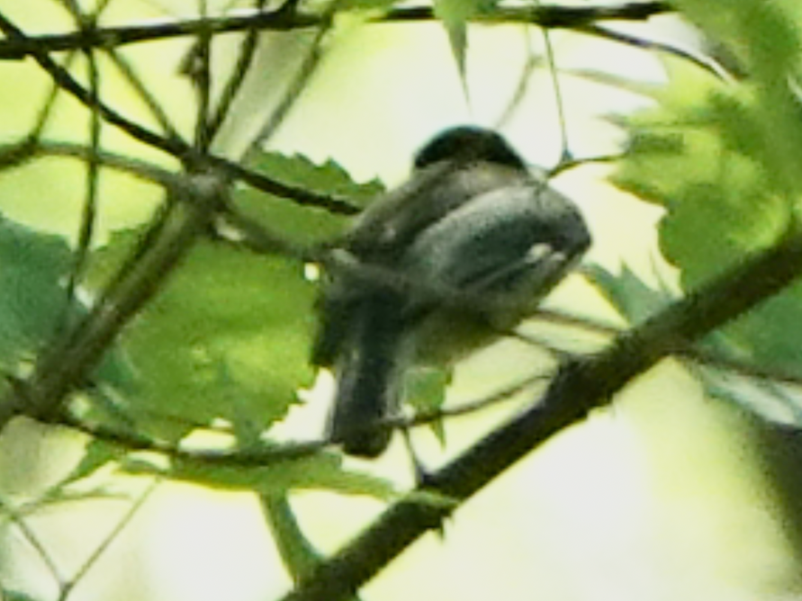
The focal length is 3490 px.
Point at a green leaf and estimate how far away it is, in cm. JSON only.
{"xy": [270, 475], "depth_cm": 76.0}
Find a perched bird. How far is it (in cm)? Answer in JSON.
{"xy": [438, 275], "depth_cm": 95.3}
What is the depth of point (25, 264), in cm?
82.9
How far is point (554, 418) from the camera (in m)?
0.826
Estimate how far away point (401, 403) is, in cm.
93.4
